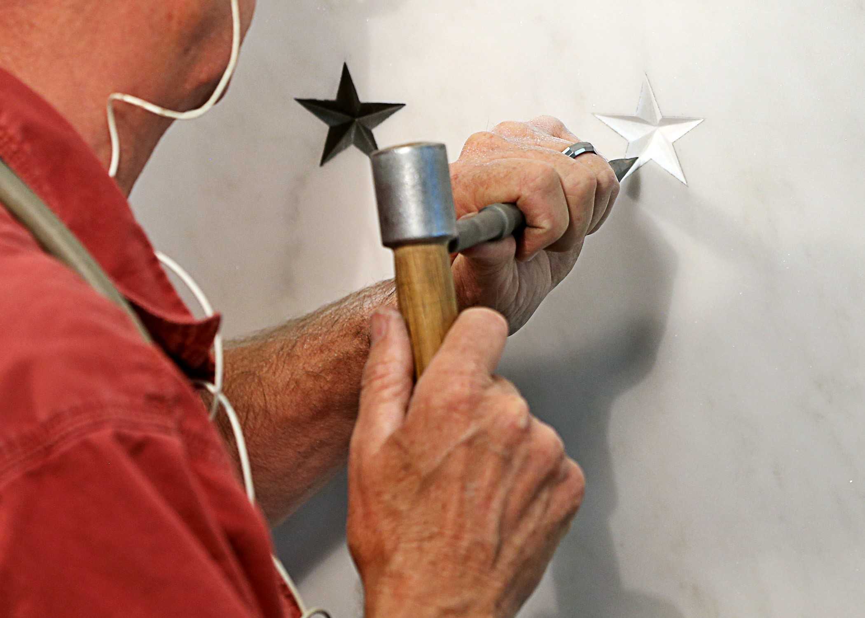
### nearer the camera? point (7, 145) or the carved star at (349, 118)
point (7, 145)

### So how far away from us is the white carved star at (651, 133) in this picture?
642 millimetres

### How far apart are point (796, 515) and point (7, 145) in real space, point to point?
381 millimetres

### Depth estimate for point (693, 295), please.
623 millimetres

